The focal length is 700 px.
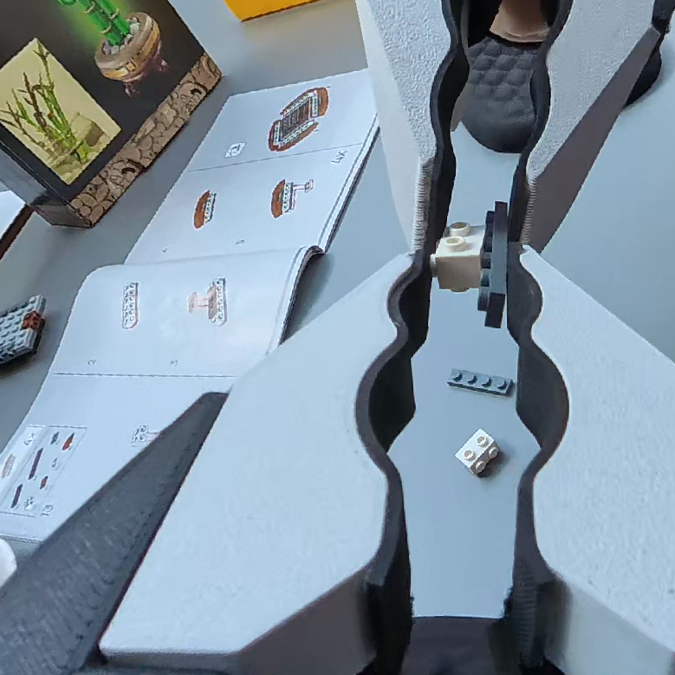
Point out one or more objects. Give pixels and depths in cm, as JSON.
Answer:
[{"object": "dark strip", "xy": [483, 383], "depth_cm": 31.5}, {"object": "loose brick", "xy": [478, 452], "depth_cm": 28.9}, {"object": "tan brick", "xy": [456, 252], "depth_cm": 14.5}]

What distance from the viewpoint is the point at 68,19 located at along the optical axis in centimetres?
56.4

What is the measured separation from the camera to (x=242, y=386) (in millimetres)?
101

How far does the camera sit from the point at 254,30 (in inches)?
27.69

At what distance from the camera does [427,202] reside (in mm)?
154

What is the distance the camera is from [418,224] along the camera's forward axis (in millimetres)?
156

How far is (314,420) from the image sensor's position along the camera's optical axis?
0.305ft

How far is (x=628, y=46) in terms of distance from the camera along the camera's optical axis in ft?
0.461

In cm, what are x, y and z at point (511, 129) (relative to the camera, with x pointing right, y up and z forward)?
(10.6, 12.4, 39.8)

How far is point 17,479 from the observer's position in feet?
1.470
